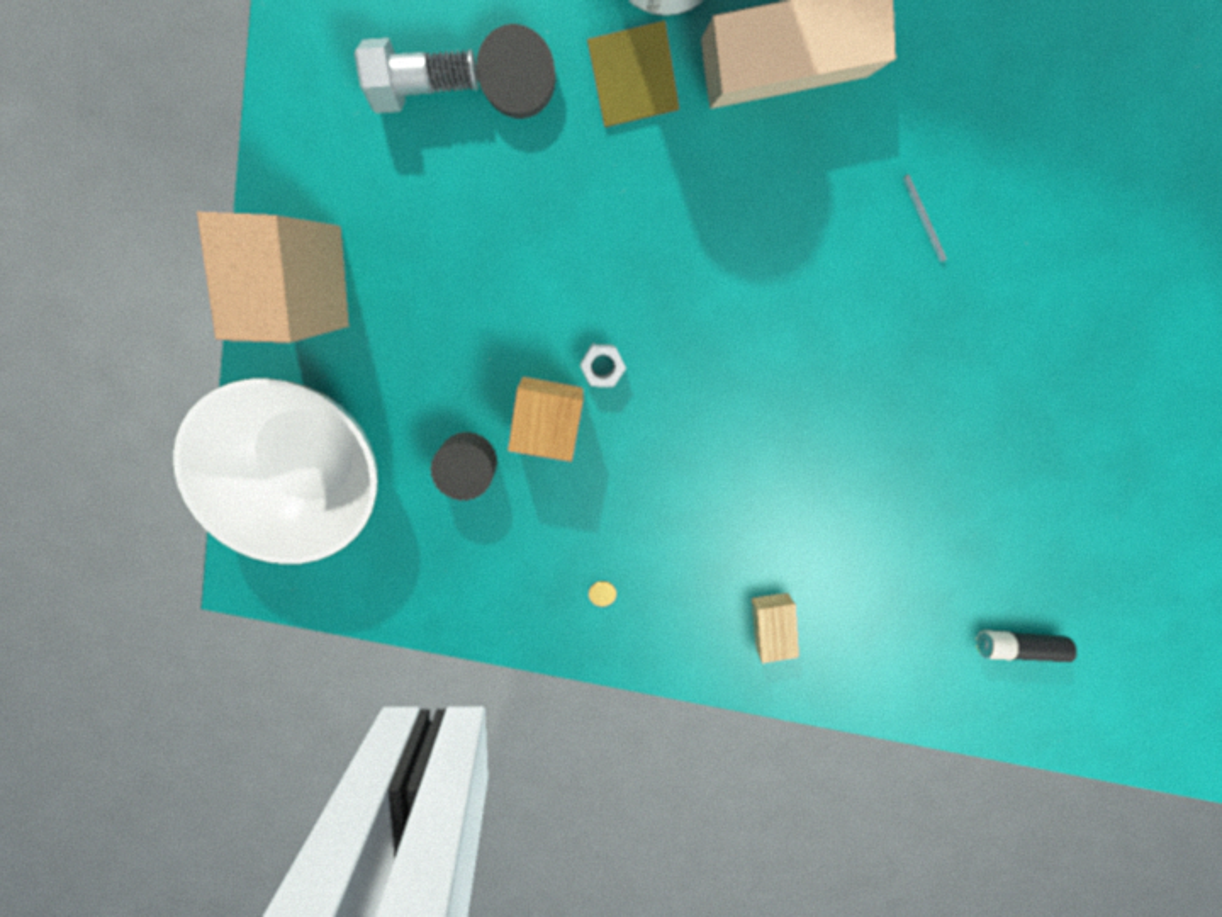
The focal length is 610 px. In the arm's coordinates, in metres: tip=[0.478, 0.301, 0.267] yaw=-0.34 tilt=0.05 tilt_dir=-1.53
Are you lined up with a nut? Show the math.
Nut: pixel (608, 377)
Spot straight below the gripper: (538, 395)
Gap right in the picture ≈ 0.044 m
Gap up in the picture ≈ 0.006 m
Picture right, in the arm's axes = (cos(yaw), sin(yaw)) = (cos(-0.34), sin(-0.34)) = (0.943, -0.333)
Picture up, in the arm's axes = (-sin(yaw), cos(yaw)) = (0.333, 0.943)
Move = gap right * picture right + gap up * picture up = 0.044 * (0.943, -0.333) + 0.006 * (0.333, 0.943) = (0.043, -0.009) m
New position = tip + move = (0.478, 0.301) + (0.043, -0.009) = (0.521, 0.292) m
Distance to move = sqrt(0.043^2 + (-0.009)^2) = 0.044 m
Lined up (within 0.02 m)? 0.044 >= 0.02, so no
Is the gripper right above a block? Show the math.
Block: pixel (545, 418)
Spot straight below the gripper: (538, 395)
Gap right in the picture ≈ 0.004 m
Gap up in the picture ≈ -0.015 m
Picture right, in the arm's axes = (cos(yaw), sin(yaw)) = (cos(-0.34), sin(-0.34)) = (0.943, -0.333)
Picture up, in the arm's axes = (-sin(yaw), cos(yaw)) = (0.333, 0.943)
Move = gap right * picture right + gap up * picture up = 0.004 * (0.943, -0.333) + (-0.015) * (0.333, 0.943) = (-0.001, -0.015) m
New position = tip + move = (0.478, 0.301) + (-0.001, -0.015) = (0.477, 0.286) m
Distance to move = sqrt((-0.001)^2 + (-0.015)^2) = 0.015 m
Lined up (within 0.02 m)? 0.015 < 0.02, so yes
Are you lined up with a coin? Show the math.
Coin: pixel (603, 593)
Spot straight below the gripper: (538, 395)
Gap right in the picture ≈ 0.045 m
Gap up in the picture ≈ -0.161 m
Picture right, in the arm's axes = (cos(yaw), sin(yaw)) = (cos(-0.34), sin(-0.34)) = (0.943, -0.333)
Picture up, in the arm's axes = (-sin(yaw), cos(yaw)) = (0.333, 0.943)
Move = gap right * picture right + gap up * picture up = 0.045 * (0.943, -0.333) + (-0.161) * (0.333, 0.943) = (-0.011, -0.167) m
New position = tip + move = (0.478, 0.301) + (-0.011, -0.167) = (0.467, 0.134) m
Distance to move = sqrt((-0.011)^2 + (-0.167)^2) = 0.167 m
Lined up (within 0.02 m)? 0.167 >= 0.02, so no
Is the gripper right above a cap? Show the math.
Cap: pixel (464, 466)
Spot straight below the gripper: (538, 395)
Gap right in the picture ≈ -0.050 m
Gap up in the picture ≈ -0.052 m
Picture right, in the arm's axes = (cos(yaw), sin(yaw)) = (cos(-0.34), sin(-0.34)) = (0.943, -0.333)
Picture up, in the arm's axes = (-sin(yaw), cos(yaw)) = (0.333, 0.943)
Move = gap right * picture right + gap up * picture up = -0.050 * (0.943, -0.333) + (-0.052) * (0.333, 0.943) = (-0.064, -0.032) m
New position = tip + move = (0.478, 0.301) + (-0.064, -0.032) = (0.414, 0.269) m
Distance to move = sqrt((-0.064)^2 + (-0.032)^2) = 0.072 m
Lined up (within 0.02 m)? 0.072 >= 0.02, so no
